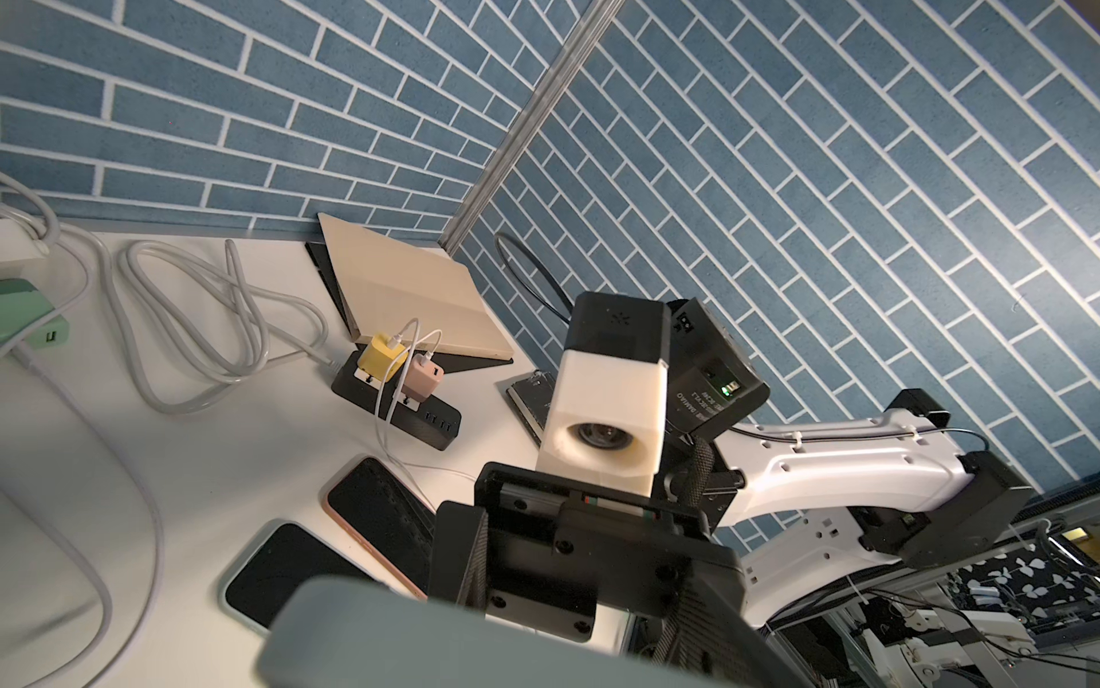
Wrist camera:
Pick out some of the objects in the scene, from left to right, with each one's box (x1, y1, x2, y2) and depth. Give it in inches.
1. white cable: [0, 224, 336, 415]; 17.1 in
2. smartphone: [219, 521, 378, 635]; 12.7 in
3. beige notebook: [319, 214, 513, 360]; 23.8 in
4. smartphone: [323, 457, 435, 599]; 15.4 in
5. black power strip: [331, 351, 461, 450]; 19.0 in
6. yellow charger: [358, 333, 408, 384]; 17.2 in
7. pink charger: [402, 354, 444, 402]; 18.1 in

